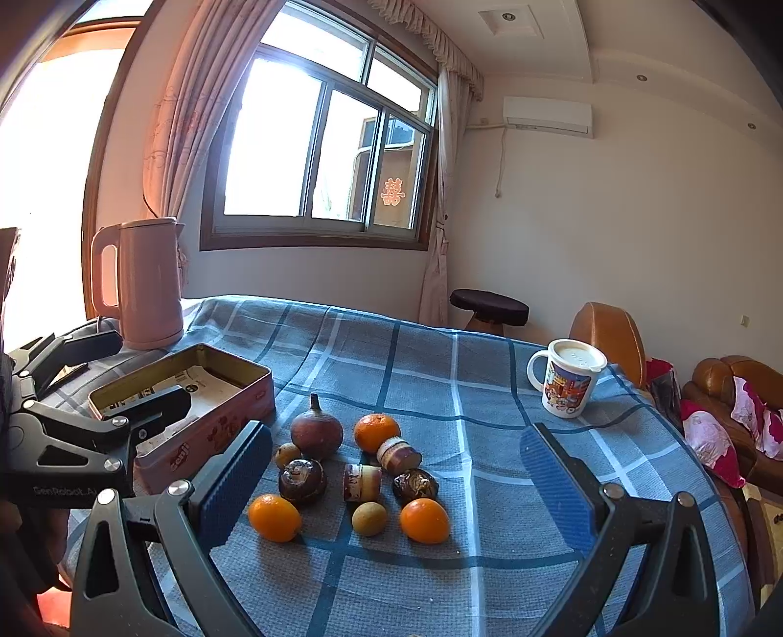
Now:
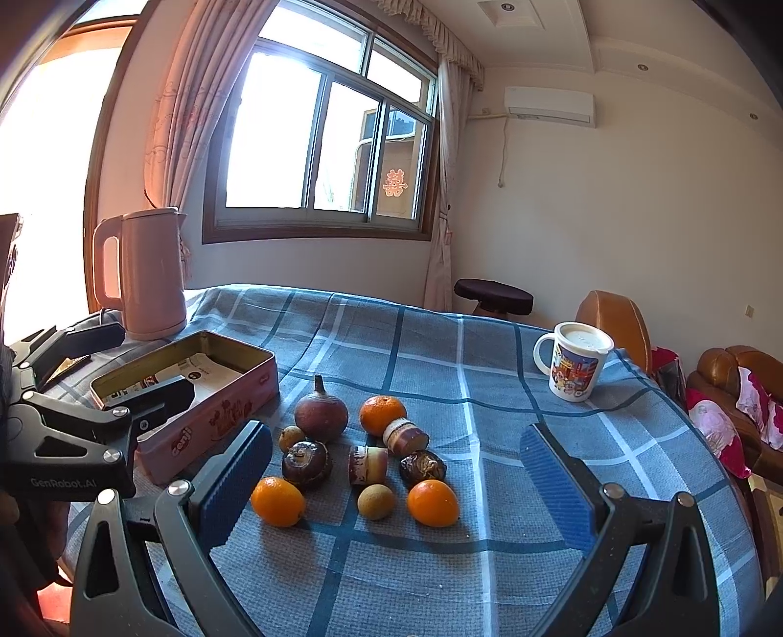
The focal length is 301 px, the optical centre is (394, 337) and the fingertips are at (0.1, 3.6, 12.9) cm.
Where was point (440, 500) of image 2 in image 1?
[432, 518]
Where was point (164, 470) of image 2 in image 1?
[163, 483]
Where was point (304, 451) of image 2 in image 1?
[300, 469]
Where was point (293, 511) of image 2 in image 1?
[290, 527]
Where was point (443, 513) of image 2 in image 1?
[435, 530]
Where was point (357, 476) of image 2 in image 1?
[351, 494]
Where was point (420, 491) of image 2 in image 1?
[412, 509]
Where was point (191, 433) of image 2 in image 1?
[189, 449]
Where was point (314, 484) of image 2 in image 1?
[310, 500]
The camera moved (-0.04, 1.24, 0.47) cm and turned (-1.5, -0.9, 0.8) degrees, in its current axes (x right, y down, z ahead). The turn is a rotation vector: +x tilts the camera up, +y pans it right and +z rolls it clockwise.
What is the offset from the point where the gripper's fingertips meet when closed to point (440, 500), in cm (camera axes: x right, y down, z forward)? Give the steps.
In image 1: (432, 518)
Lens distortion: too large to triangulate
Depth by eye ≈ 19.3 cm
Right of the camera ≈ 3.3 cm
Down from the camera ≈ 11.7 cm
Offset = (right, down, depth) − fingertips = (3.3, 11.7, 19.3) − (0.1, 3.6, 12.9) = (3.2, 8.1, 6.4) cm
Between the fingers? no
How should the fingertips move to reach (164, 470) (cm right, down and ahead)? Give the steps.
In image 1: (163, 483)
Lens distortion: too large to triangulate
Depth by eye ≈ 17.9 cm
Right of the camera ≈ -19.4 cm
Down from the camera ≈ 11.2 cm
Offset = (right, down, depth) − fingertips = (-19.4, 11.2, 17.9) − (0.1, 3.6, 12.9) = (-19.5, 7.6, 5.0) cm
Between the fingers? no
